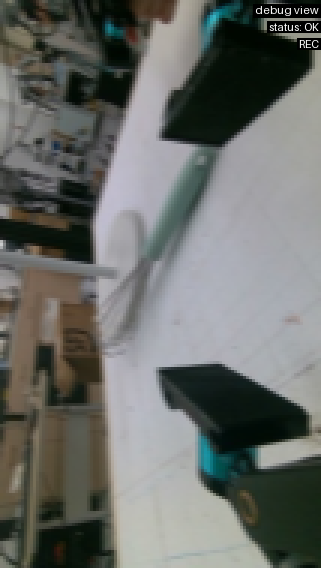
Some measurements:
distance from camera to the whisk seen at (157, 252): 0.31 m
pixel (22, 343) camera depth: 2.57 m
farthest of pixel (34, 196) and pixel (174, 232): pixel (34, 196)
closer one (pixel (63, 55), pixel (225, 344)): pixel (225, 344)
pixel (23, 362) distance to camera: 2.47 m
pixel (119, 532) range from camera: 0.35 m
